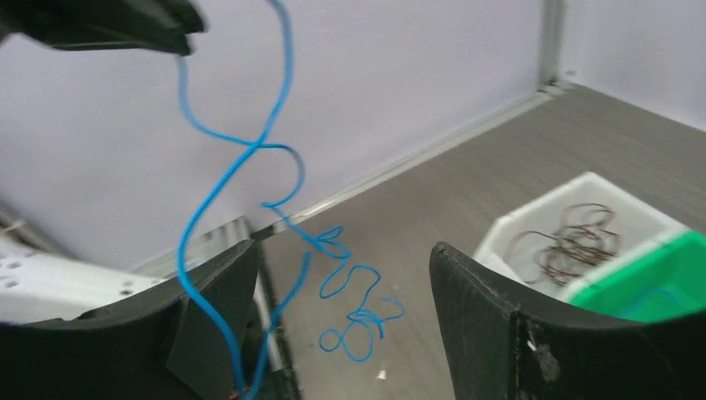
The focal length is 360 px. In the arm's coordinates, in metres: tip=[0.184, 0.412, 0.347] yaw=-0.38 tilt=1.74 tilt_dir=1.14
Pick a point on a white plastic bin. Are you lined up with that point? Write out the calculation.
White plastic bin: at (645, 228)
Where the gripper would land if lowered straight down: below the picture
Offset right in the picture ≈ 0.279 m
Offset up in the picture ≈ 0.185 m
Picture right, in the arm's axes = (cos(yaw), sin(yaw)) = (cos(-0.38), sin(-0.38)) = (0.929, -0.371)
Picture up, in the arm's axes = (-sin(yaw), cos(yaw)) = (0.371, 0.929)
Move = offset right × picture right + offset up × picture up = 0.279 × (0.929, -0.371) + 0.185 × (0.371, 0.929) = (0.328, 0.068) m
New position = tip + move = (0.184, 0.412) + (0.328, 0.068) = (0.512, 0.480) m
Distance to move = √(0.328² + 0.068²) = 0.335 m
Lined up (within 0.02 m)? 0.335 ≥ 0.02, so no
